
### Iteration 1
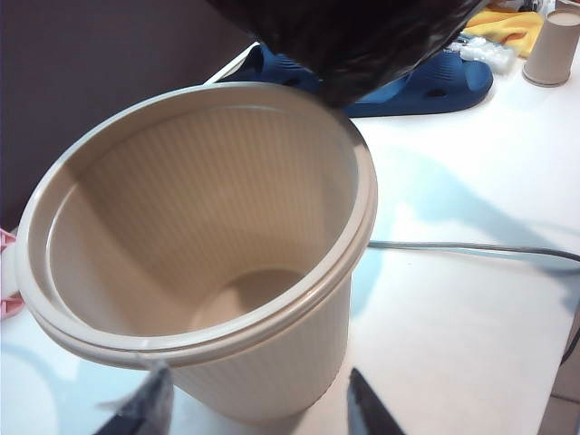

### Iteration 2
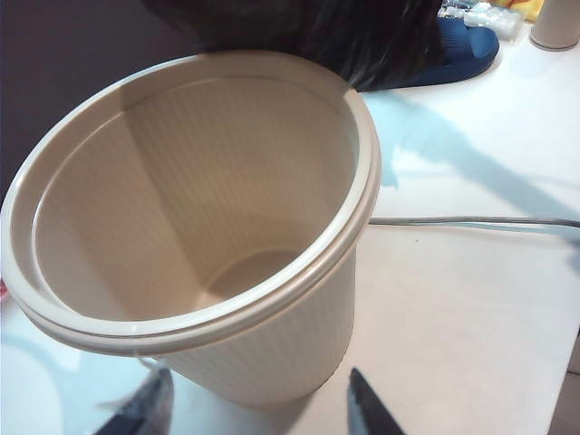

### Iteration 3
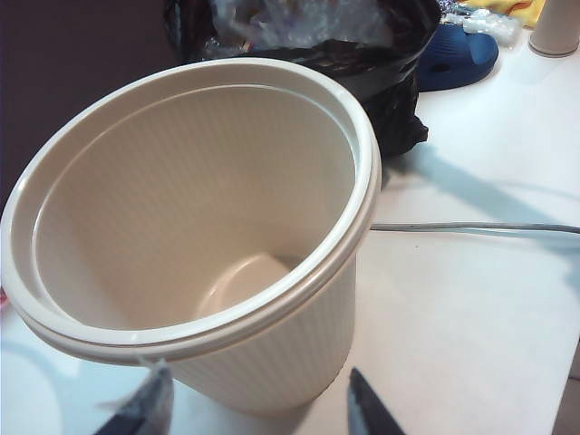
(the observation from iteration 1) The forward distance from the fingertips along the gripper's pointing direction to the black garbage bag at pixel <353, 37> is twenty-three centimetres.
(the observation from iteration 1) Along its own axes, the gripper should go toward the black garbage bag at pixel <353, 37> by four centimetres right and five centimetres up.
